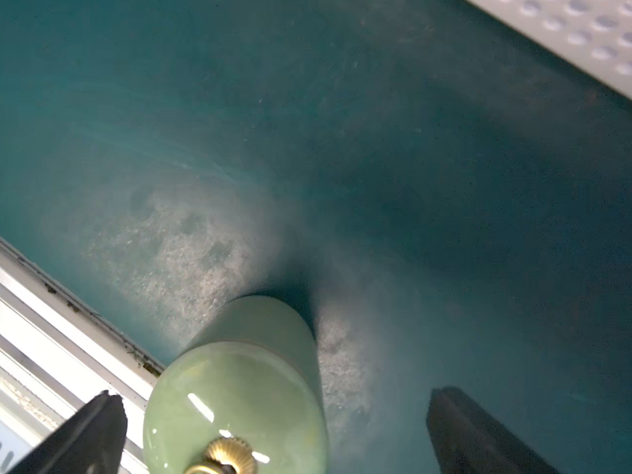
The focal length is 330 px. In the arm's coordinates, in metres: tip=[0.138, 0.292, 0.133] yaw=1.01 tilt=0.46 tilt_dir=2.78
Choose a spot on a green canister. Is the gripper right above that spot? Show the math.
Green canister: pixel (238, 408)
Going straight down, the gripper lands at: (293, 356)
Offset right in the image ≈ -0.021 m
Offset up in the image ≈ -0.014 m
Image right, in the arm's axes = (cos(yaw), sin(yaw)) = (cos(1.01), sin(1.01)) = (0.532, 0.847)
Image up, in the arm's axes = (-sin(yaw), cos(yaw)) = (-0.847, 0.532)
Move = offset right × image right + offset up × image up = -0.021 × (0.532, 0.847) + (-0.014) × (-0.847, 0.532) = (0.001, -0.025) m
Target = tip + move = (0.138, 0.292) + (0.001, -0.025) = (0.139, 0.267) m
Distance to move = √(0.001² + (-0.025)²) = 0.025 m
Lined up (within 0.02 m)? 0.025 ≥ 0.02, so no
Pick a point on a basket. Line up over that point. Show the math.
Basket: pixel (616, 25)
Going straight down, the gripper lands at: (293, 356)
Offset right in the image ≈ 0.157 m
Offset up in the image ≈ 0.146 m
Image right, in the arm's axes = (cos(yaw), sin(yaw)) = (cos(1.01), sin(1.01)) = (0.532, 0.847)
Image up, in the arm's axes = (-sin(yaw), cos(yaw)) = (-0.847, 0.532)
Move = offset right × image right + offset up × image up = 0.157 × (0.532, 0.847) + 0.146 × (-0.847, 0.532) = (-0.040, 0.211) m
Target = tip + move = (0.138, 0.292) + (-0.040, 0.211) = (0.098, 0.503) m
Distance to move = √((-0.040)² + 0.211²) = 0.215 m
Lined up before moving (within 0.02 m)? 0.215 ≥ 0.02, so no
